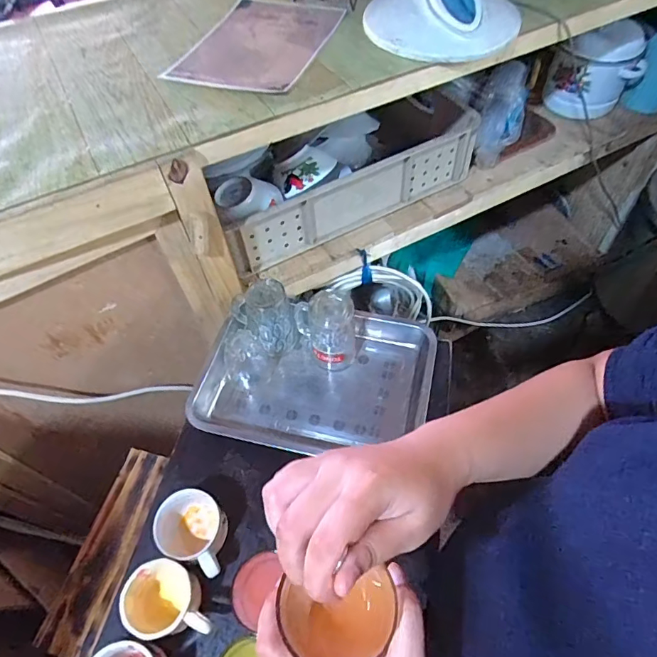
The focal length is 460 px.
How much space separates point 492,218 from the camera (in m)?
1.576

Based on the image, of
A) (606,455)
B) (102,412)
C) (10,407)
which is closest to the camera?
(606,455)

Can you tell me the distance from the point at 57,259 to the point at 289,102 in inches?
15.64

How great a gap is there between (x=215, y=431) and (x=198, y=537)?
0.456ft

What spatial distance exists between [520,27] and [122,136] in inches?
25.14

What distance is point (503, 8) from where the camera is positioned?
76.4 cm

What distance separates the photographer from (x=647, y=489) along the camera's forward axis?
23.6 centimetres

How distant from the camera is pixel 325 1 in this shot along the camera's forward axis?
0.820 meters

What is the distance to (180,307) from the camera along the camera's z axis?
84.8 centimetres

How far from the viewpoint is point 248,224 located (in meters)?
0.813

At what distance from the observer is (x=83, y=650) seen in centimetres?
64.9

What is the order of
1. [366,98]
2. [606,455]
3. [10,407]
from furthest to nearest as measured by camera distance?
1. [10,407]
2. [366,98]
3. [606,455]

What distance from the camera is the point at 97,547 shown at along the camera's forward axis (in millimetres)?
722

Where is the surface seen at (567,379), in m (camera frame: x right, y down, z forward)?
(0.200, 0.043, 0.387)

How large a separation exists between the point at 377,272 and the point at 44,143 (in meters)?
0.633

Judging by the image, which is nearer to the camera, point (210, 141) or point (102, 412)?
point (210, 141)

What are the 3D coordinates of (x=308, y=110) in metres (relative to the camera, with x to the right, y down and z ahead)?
(-0.028, -0.310, 0.658)

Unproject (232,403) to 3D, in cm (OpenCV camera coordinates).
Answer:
(-15.0, 11.7, 72.5)

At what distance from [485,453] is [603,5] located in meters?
0.925

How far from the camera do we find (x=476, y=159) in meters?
1.072

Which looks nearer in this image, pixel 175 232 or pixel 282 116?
pixel 282 116

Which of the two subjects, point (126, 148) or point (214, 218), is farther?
point (214, 218)

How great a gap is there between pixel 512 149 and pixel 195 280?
796mm
